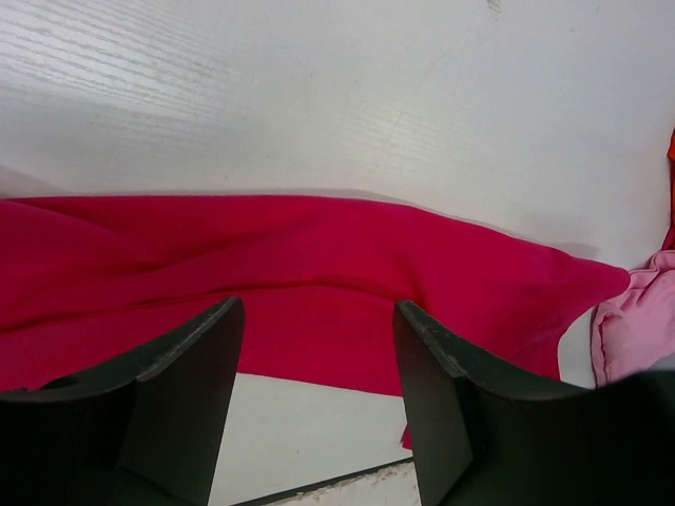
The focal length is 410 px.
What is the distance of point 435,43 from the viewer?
0.985 feet

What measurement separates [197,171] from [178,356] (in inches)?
6.95

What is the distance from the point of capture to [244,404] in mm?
314

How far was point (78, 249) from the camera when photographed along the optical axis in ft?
0.712

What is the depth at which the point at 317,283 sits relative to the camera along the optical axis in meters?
0.305

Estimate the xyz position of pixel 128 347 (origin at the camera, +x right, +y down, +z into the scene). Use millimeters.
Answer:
(-124, 53, 248)

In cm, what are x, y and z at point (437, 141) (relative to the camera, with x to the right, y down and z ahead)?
(8.3, -9.5, 33.0)

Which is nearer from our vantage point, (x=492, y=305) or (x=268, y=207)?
(x=268, y=207)

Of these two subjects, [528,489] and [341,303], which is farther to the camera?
[341,303]

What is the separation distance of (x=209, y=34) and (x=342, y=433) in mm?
334

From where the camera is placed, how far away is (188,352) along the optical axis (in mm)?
97

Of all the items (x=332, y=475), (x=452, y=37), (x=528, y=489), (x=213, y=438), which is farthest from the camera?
(x=332, y=475)

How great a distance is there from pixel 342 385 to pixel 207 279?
16.3 centimetres

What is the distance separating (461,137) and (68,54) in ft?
0.904

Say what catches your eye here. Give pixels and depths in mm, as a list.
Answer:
- light pink shirt (638, 327): 591 mm
- crimson cloth (316, 264): 298 mm

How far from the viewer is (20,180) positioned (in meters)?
0.204

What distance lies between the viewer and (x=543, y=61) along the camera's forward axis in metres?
0.362

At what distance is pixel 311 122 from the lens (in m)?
0.272
